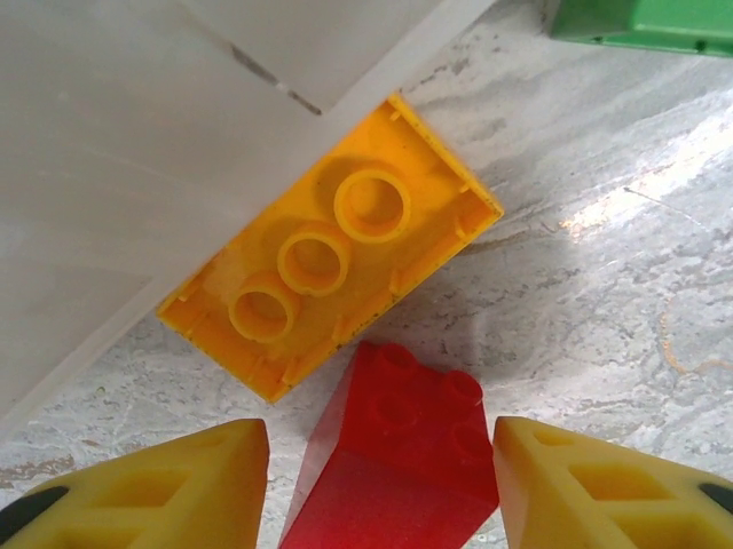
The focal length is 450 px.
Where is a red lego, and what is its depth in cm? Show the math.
Position in the image: (395, 458)
Opposite edges: (335, 445), (496, 507)
Apparent span = sqrt((496 - 335)^2 + (507 - 445)^2) = 173 px
Real span ≈ 3.0 cm
Depth = focal length * real span / apparent span = 450 * 3.0 / 173 = 7.8 cm
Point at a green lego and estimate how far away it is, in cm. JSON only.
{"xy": [641, 22], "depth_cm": 4.7}
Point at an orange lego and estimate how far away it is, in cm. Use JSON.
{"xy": [332, 246], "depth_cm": 8.1}
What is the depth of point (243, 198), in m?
0.059
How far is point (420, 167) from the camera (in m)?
0.076
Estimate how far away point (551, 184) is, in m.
0.084
